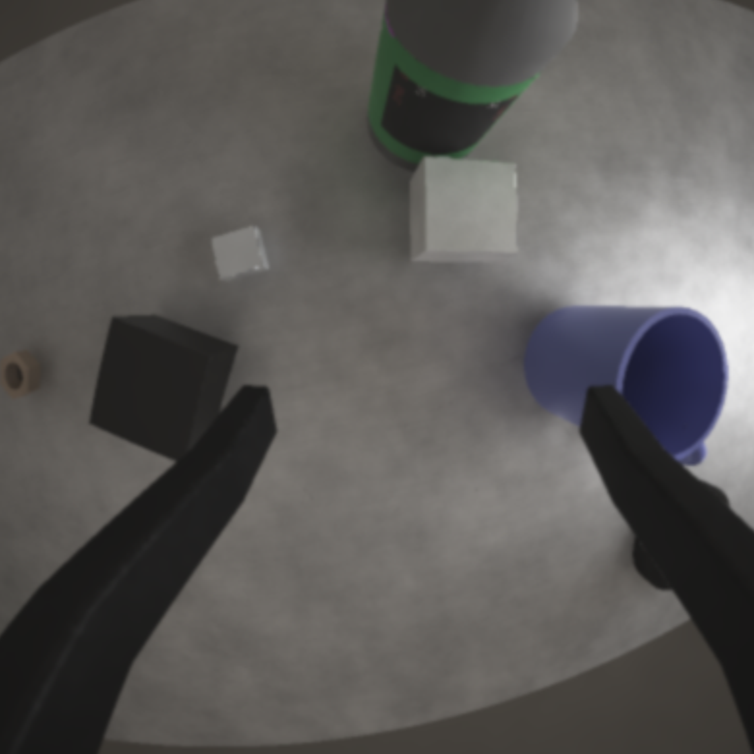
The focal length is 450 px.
Prompt: Before grasping, in my camera's picture, do I need to go up or down to point straight at the block at (240, 254)?
Response: The gripper should go up.

Prompt: What's the range from the camera to the bottle at (476, 16)? [centimeters] Round it.
Response: 10 cm, roughly.

Prompt: Gripper needs to face the block at (463, 211). What's the shift across and up/down? [centimeters] Round it.
Response: Adjust 2 cm right and 4 cm up.

Prompt: how far forward must the claw go to be level with the block at (463, 211)
[centimeters] Round it.
Response: That'd be 11 cm.

Prompt: What's the spacing between the jaw tips and the mug at (656, 374)? [centimeters] Round it.
Response: Around 17 cm, I'd say.

